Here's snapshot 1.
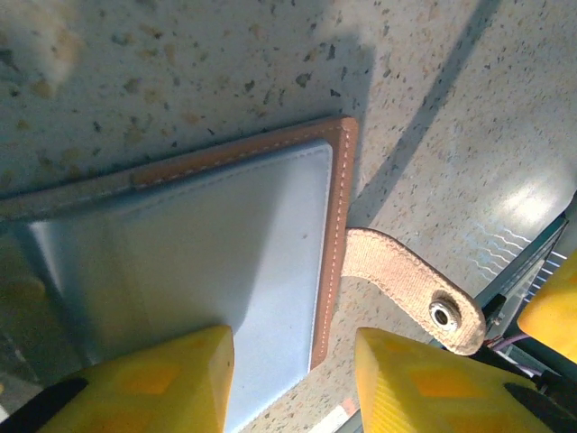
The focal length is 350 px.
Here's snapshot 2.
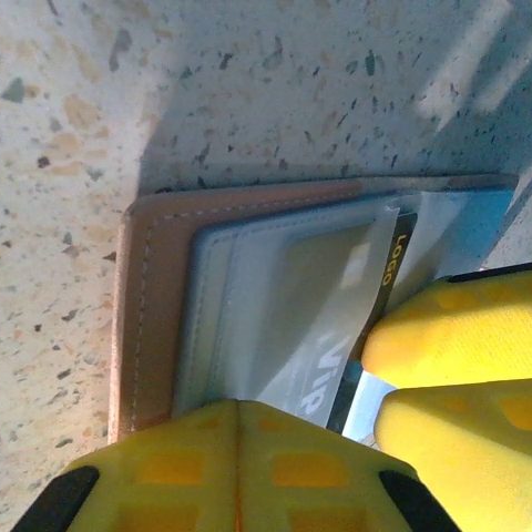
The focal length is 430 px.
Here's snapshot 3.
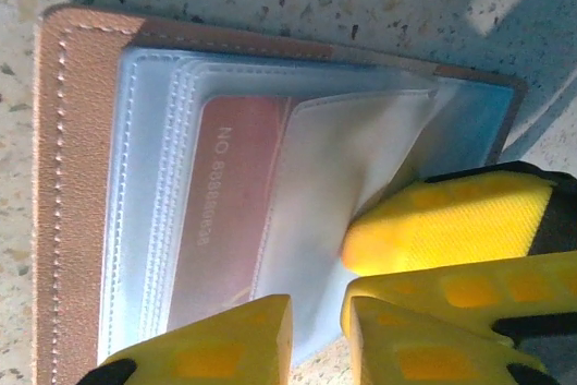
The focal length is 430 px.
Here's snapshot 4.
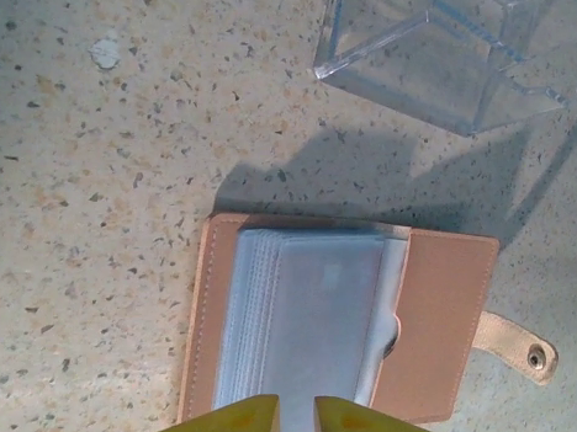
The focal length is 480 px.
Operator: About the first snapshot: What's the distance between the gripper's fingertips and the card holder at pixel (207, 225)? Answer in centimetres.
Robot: About 4.2 centimetres.
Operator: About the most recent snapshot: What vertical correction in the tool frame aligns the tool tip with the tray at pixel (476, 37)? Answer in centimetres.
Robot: 5.8 centimetres up.
